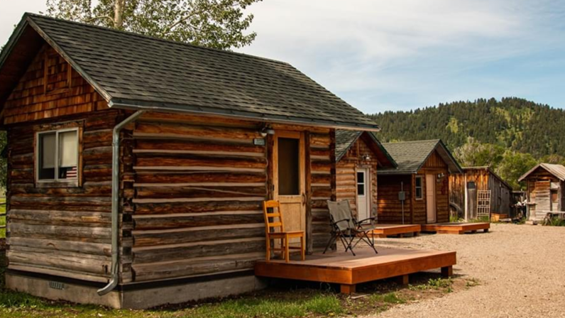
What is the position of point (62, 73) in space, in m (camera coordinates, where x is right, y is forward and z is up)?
(-3.89, 11.64, 1.51)

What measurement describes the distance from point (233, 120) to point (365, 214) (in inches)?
552

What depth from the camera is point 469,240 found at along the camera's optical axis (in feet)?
73.0

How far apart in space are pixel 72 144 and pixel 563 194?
26682 mm

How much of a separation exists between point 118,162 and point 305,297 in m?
3.77

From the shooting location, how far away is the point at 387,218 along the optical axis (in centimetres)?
2754

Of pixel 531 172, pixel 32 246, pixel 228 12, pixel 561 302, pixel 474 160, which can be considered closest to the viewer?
pixel 561 302

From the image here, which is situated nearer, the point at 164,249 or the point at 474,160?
the point at 164,249

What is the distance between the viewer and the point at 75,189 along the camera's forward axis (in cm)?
1128

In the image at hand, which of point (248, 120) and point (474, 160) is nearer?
point (248, 120)

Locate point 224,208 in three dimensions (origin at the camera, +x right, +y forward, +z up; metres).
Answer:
(-1.03, 11.68, -0.88)

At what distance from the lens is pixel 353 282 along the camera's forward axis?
1084 cm

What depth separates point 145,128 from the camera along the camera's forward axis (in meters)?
10.6

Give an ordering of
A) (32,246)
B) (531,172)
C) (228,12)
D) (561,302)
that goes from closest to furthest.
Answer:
(561,302) → (32,246) → (228,12) → (531,172)

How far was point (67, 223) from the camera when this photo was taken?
11383mm

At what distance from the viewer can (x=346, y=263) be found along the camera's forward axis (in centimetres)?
1141

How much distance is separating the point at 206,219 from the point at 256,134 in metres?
1.95

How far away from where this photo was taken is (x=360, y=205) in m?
24.8

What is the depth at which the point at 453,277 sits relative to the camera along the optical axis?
43.2 feet

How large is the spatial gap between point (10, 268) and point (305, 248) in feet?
18.8

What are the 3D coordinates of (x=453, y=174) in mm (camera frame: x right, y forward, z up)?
(9154, 35237, -857)

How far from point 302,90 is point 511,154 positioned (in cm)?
5005
